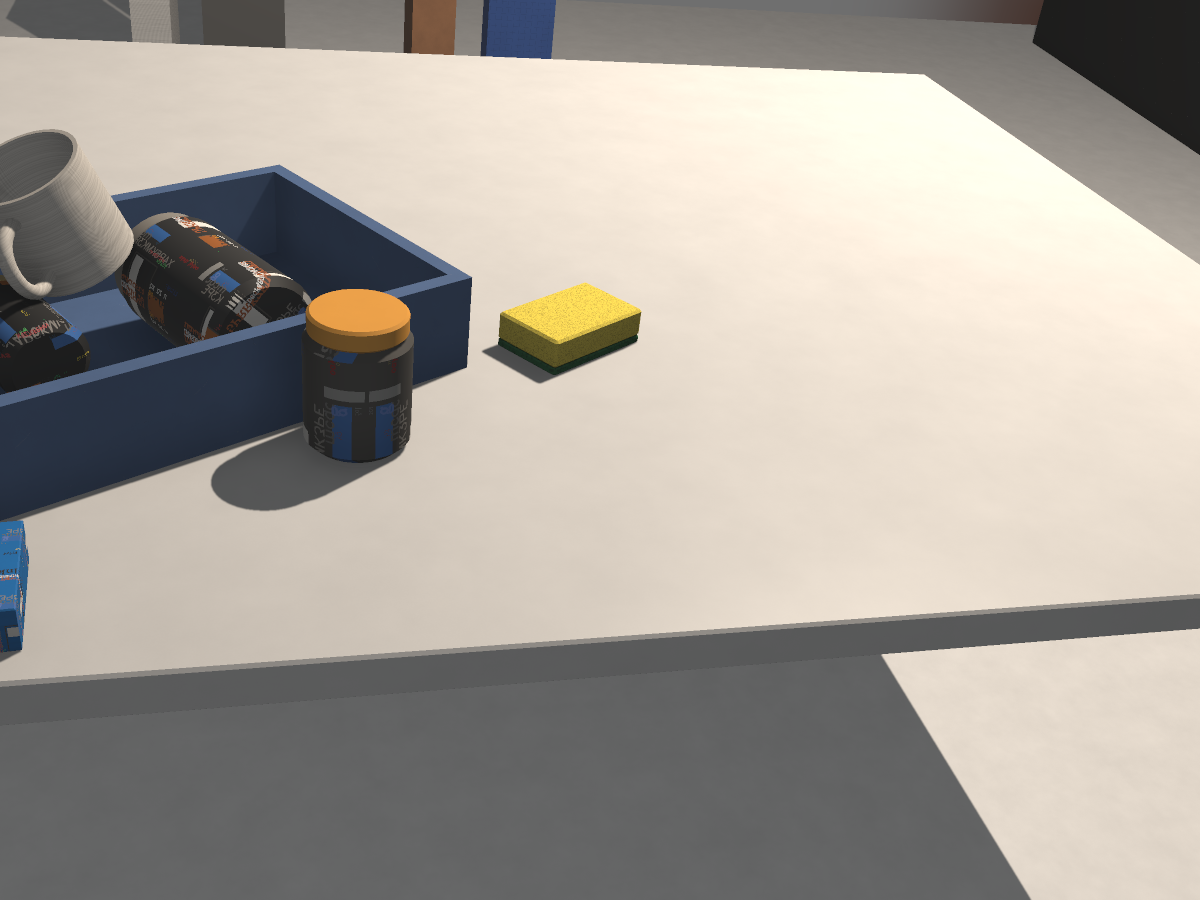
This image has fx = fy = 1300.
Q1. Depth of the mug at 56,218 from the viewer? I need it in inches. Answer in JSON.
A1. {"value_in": 33.9}

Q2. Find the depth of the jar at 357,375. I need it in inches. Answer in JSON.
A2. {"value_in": 32.3}

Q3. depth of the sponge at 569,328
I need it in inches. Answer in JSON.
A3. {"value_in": 39.3}

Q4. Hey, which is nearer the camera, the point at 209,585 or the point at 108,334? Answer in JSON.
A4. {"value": "point at 209,585"}

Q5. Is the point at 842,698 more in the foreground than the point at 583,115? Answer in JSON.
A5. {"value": false}

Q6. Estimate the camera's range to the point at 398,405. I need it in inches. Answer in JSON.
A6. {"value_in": 33.4}

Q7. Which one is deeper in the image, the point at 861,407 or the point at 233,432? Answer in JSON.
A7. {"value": "point at 861,407"}

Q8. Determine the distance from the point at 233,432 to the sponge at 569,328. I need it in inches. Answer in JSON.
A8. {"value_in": 10.7}

